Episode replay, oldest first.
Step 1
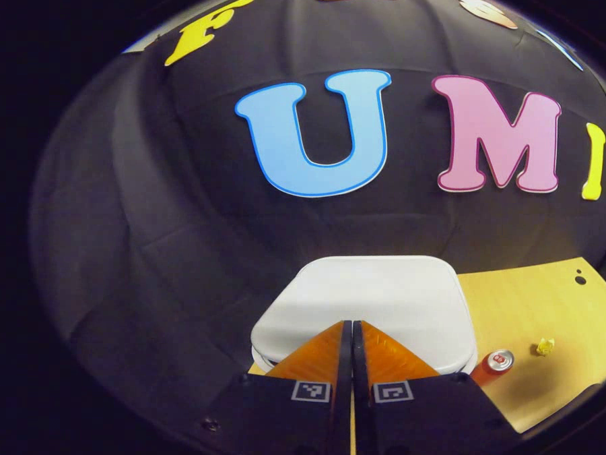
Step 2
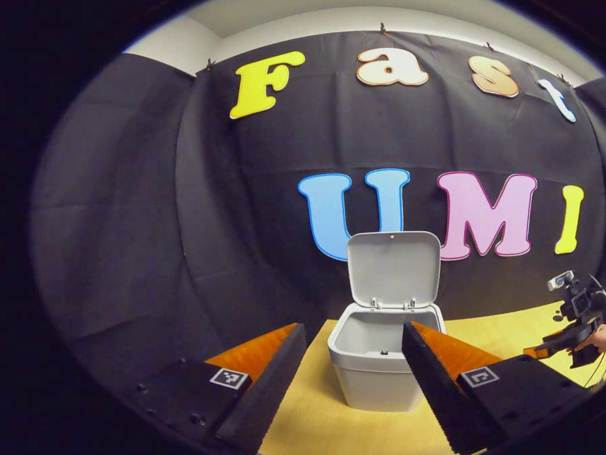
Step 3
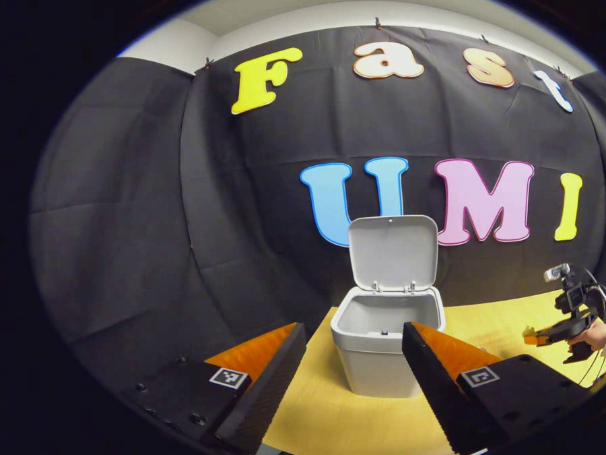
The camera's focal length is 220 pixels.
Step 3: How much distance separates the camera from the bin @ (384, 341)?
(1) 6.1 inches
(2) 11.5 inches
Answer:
(2)
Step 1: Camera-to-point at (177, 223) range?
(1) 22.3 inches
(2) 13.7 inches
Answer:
(1)
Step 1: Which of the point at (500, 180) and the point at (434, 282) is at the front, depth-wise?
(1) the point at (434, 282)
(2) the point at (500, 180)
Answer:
(1)
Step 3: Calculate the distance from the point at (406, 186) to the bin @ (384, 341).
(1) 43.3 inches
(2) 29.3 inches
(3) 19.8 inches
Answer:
(3)
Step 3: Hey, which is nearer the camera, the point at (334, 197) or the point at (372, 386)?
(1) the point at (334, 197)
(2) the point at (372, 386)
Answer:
(2)
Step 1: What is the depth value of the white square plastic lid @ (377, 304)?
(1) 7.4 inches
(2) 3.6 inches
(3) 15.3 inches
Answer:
(1)
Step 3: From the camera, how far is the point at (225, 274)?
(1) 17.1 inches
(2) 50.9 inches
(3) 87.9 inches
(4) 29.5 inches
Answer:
(4)
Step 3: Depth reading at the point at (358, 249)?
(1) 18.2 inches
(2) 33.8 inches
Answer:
(1)
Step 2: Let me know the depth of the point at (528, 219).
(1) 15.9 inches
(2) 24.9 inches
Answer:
(1)
